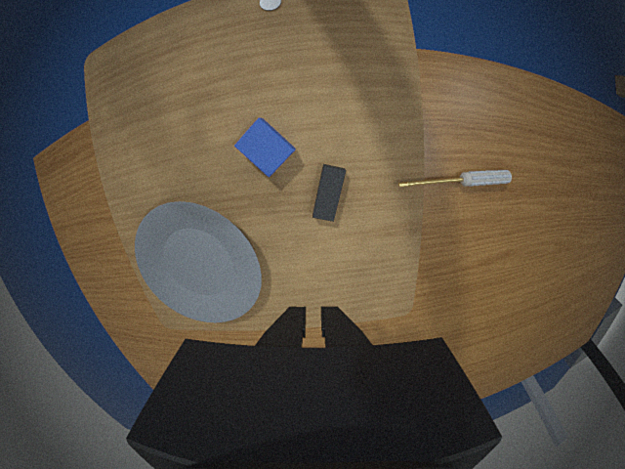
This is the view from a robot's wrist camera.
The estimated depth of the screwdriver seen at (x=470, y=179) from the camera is 23.6 centimeters.
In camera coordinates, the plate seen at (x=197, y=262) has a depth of 29.2 centimeters.
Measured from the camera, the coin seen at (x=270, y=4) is 17.2 centimeters away.
